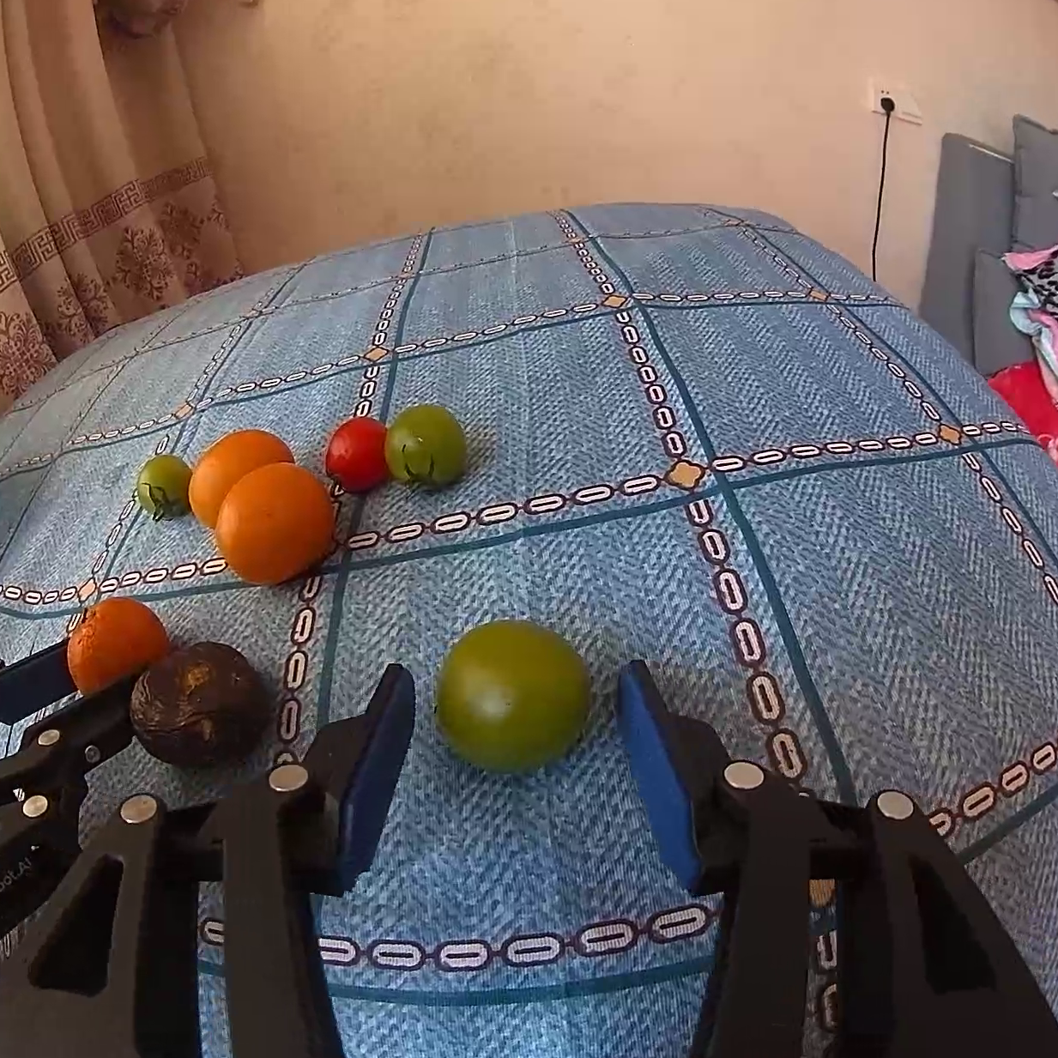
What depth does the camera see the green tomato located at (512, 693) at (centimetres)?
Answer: 10.0 cm
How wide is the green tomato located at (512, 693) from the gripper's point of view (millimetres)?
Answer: 33 mm
